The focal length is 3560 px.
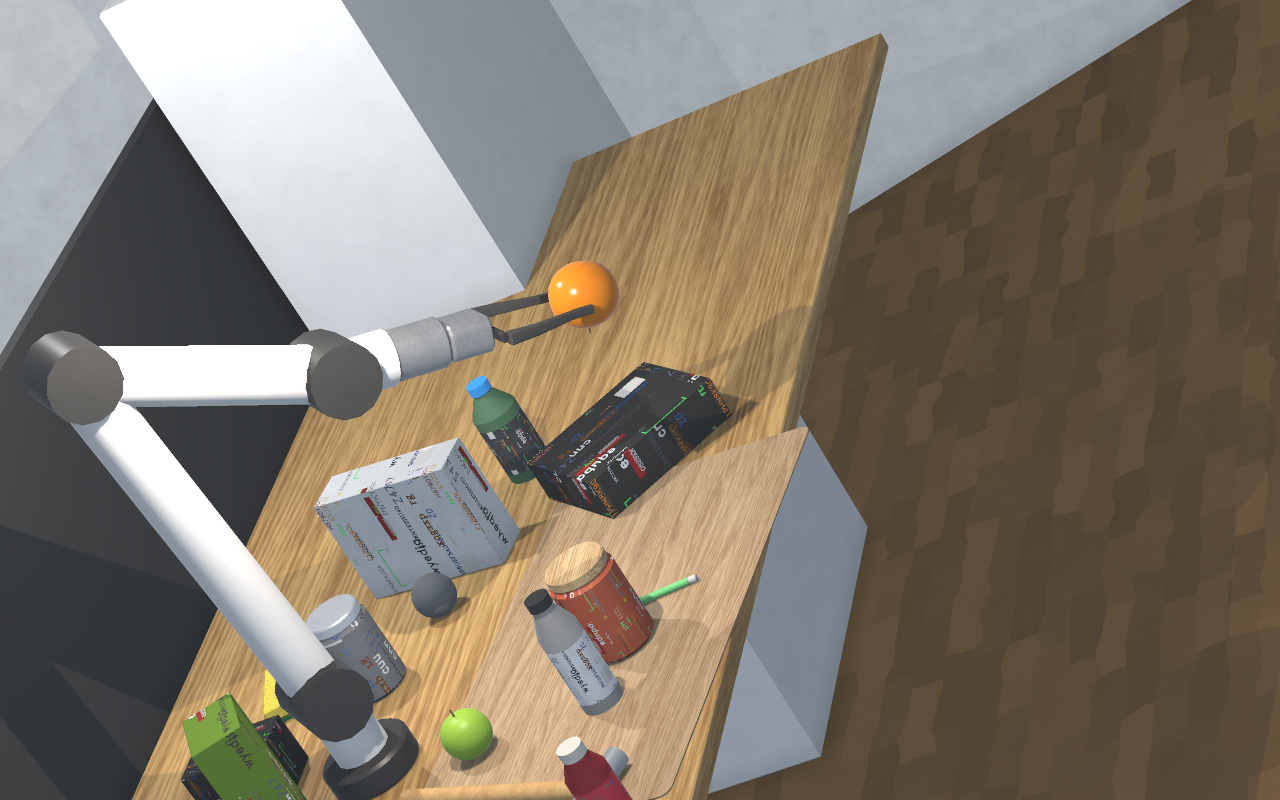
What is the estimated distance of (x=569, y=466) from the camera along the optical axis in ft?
14.531

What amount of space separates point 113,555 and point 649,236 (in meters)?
0.937

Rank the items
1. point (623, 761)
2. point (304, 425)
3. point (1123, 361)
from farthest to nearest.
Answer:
1. point (1123, 361)
2. point (304, 425)
3. point (623, 761)

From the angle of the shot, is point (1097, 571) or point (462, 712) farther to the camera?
point (1097, 571)

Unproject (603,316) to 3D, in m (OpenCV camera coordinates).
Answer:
(-0.042, -0.097, 4.144)

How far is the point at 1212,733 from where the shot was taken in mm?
5034

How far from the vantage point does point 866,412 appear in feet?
20.867

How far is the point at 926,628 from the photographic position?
5.658 metres

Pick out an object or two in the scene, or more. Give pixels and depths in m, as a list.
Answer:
- jar (600,600): 4.046 m
- ball (434,595): 4.379 m

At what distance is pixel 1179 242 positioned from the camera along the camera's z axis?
20.600 ft

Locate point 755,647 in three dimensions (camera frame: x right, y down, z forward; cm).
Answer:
(17.6, 37.7, 542.2)

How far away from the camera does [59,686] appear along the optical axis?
172.69 inches

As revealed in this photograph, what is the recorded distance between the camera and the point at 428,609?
4.385 metres

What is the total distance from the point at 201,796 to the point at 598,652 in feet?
1.886

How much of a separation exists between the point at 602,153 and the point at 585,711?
156.1 cm

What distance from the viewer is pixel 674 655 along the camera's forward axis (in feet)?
13.235

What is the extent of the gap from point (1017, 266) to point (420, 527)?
232.1 cm

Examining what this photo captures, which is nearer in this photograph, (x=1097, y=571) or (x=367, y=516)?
(x=367, y=516)
